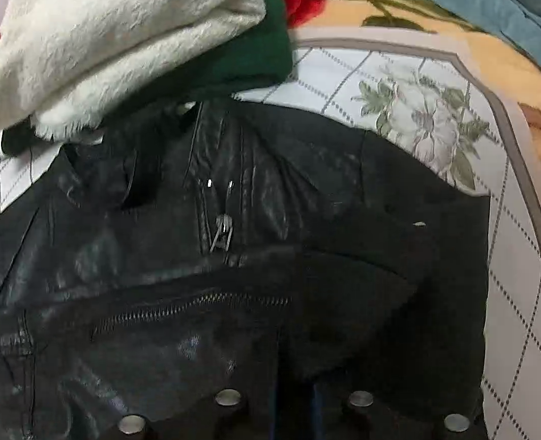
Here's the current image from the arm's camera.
Pick the farther one: pixel (137, 134) or pixel (169, 251).
pixel (137, 134)
Give a pixel on a folded white fluffy garment, and its distance along the optical axis in cm.
(123, 33), 19.7 cm
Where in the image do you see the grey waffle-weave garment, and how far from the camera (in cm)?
Can't see any grey waffle-weave garment.
Is pixel (71, 398) less than 33 cm away from where the picture was taken?
Yes.
